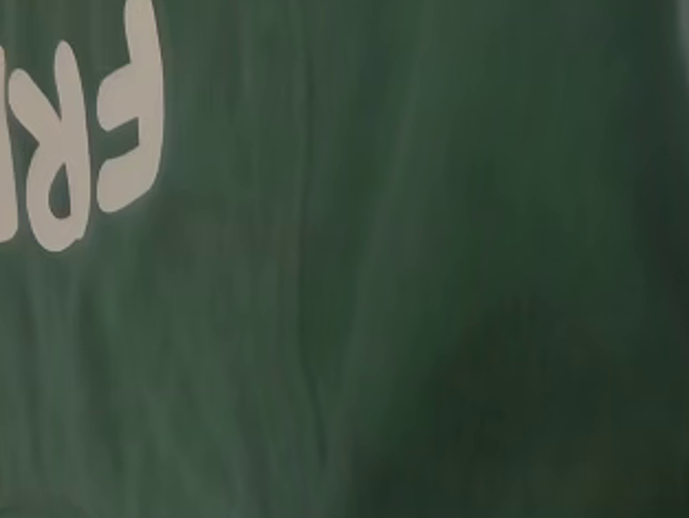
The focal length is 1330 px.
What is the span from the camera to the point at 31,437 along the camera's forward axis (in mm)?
368

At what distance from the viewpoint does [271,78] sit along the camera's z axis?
274mm

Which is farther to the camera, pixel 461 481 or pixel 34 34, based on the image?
pixel 34 34

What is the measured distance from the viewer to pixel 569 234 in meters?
0.206

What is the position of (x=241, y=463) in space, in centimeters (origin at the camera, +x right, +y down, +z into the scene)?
(-2.3, 4.5, 29.4)

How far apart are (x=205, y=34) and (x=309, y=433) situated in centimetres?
9.0

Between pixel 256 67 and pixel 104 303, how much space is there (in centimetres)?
8.6

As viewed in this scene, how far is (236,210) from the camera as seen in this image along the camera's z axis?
288mm

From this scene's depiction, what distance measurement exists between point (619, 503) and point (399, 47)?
89mm

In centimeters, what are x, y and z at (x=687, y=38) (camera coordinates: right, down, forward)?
(5.2, -3.3, 20.3)

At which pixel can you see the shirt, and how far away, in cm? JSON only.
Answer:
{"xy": [384, 353], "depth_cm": 22.9}

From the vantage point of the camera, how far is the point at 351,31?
251 millimetres

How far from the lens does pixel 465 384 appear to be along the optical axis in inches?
8.55

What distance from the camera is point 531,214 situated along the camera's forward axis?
0.688 feet

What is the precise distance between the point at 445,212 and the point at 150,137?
0.375ft

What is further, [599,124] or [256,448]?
[256,448]

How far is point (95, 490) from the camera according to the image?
34.4 centimetres

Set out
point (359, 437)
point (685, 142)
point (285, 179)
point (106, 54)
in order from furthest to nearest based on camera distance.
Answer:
point (106, 54), point (285, 179), point (359, 437), point (685, 142)
